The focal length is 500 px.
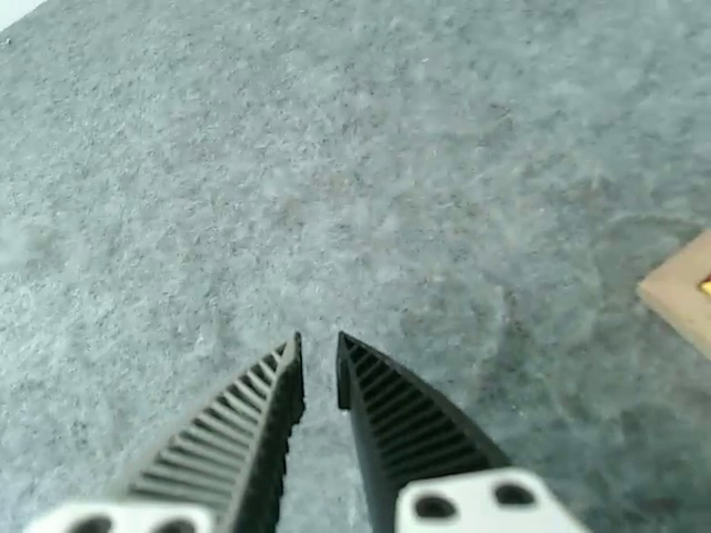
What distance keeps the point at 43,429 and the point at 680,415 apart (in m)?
0.211

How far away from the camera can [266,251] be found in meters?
0.187

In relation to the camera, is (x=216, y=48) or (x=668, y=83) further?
(x=216, y=48)

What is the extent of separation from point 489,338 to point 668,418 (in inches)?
1.94

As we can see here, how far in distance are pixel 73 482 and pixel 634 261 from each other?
0.202 metres

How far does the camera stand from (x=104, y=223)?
21.3cm

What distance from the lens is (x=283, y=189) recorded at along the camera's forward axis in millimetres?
192

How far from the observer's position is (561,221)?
15.9 centimetres

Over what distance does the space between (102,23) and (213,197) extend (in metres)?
0.135

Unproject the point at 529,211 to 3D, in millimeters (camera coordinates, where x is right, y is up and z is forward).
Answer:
(59, 17, 163)

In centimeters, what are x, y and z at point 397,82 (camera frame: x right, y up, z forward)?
(2.0, 7.0, 19.6)

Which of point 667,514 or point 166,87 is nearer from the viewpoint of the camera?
point 667,514

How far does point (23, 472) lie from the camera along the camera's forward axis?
187 millimetres

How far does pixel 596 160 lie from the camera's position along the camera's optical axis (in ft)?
0.540

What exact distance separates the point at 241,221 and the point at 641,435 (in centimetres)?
14.6

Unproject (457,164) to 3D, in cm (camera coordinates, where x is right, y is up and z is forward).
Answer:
(3.9, 3.4, 17.5)

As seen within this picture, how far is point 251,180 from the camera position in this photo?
7.81 inches

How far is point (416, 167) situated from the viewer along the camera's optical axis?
0.586 ft

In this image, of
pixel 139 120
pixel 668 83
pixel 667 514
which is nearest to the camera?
pixel 667 514

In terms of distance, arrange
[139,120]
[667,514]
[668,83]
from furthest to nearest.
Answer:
1. [139,120]
2. [668,83]
3. [667,514]

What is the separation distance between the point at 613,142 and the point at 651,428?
8.9 centimetres

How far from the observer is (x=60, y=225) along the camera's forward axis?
220mm

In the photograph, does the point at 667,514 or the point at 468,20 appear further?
the point at 468,20
